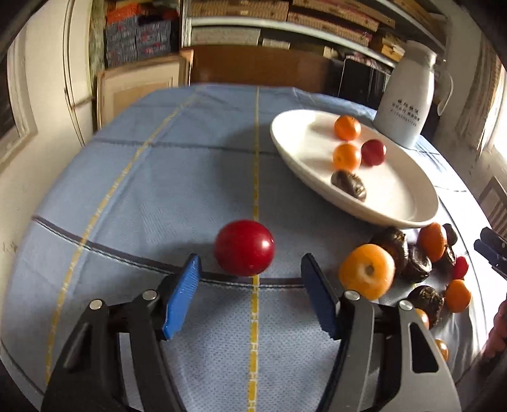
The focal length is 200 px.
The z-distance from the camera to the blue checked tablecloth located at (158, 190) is 0.18 m.
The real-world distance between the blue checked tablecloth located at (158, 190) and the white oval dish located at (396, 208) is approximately 0.27 m.
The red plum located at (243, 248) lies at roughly 0.11 m from the camera.
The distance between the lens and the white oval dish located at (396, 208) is 0.19 m.
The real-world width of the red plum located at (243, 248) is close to 0.04 m.
